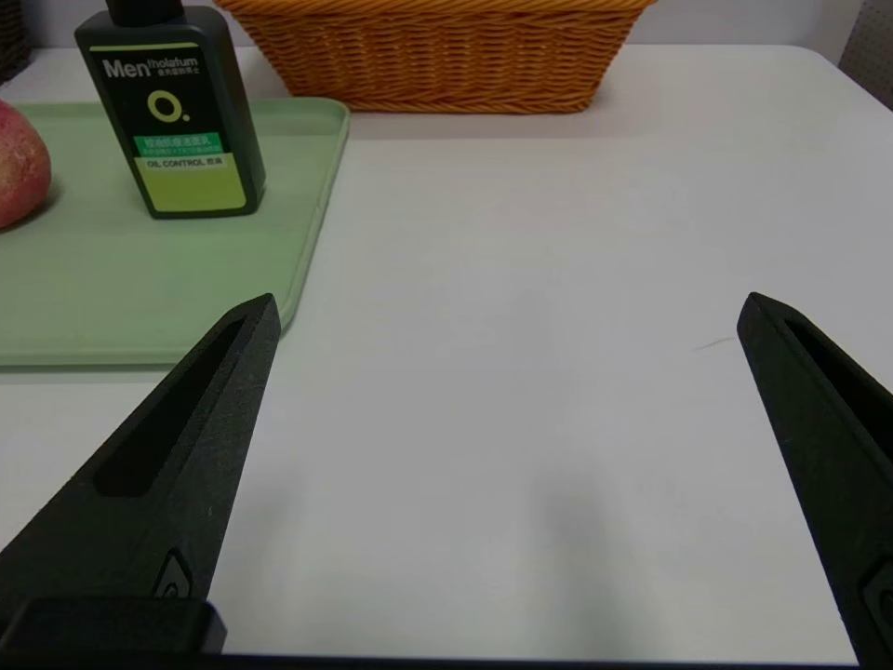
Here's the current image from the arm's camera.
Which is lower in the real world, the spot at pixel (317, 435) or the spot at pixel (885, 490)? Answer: spot at pixel (317, 435)
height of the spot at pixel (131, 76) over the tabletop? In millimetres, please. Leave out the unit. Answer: 84
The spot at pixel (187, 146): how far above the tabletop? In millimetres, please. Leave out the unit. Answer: 47
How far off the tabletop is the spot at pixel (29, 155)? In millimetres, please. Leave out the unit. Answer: 38
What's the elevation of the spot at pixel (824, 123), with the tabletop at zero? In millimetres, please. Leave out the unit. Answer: 0
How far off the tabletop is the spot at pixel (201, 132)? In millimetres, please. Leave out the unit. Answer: 55
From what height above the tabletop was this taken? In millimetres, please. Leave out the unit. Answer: 186
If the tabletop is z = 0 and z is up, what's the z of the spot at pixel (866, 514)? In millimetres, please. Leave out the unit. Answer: 117
